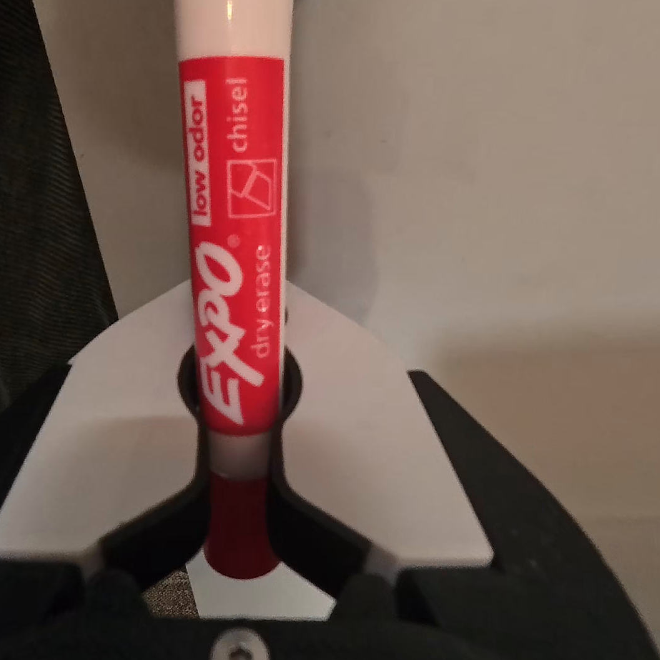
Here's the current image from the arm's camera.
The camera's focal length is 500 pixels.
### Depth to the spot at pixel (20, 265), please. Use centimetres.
19.2 centimetres from the camera.

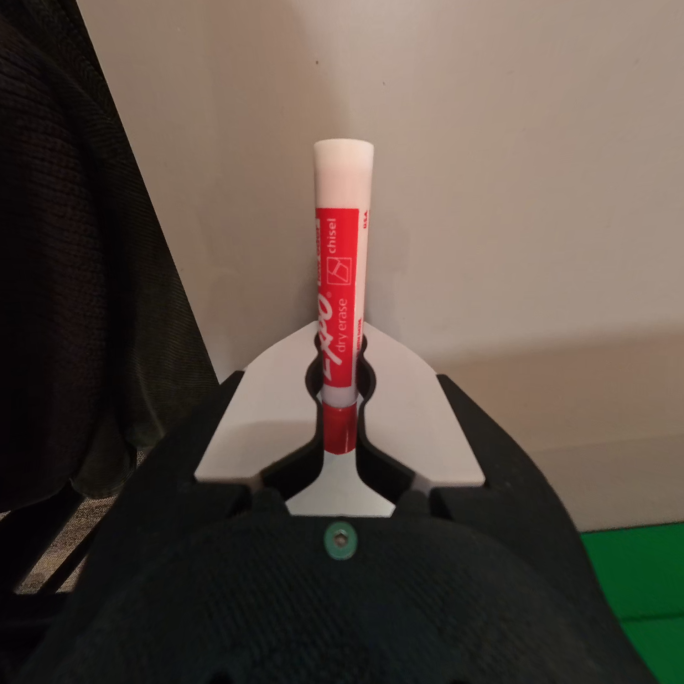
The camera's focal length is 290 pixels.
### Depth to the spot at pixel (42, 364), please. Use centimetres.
17.0 centimetres from the camera.

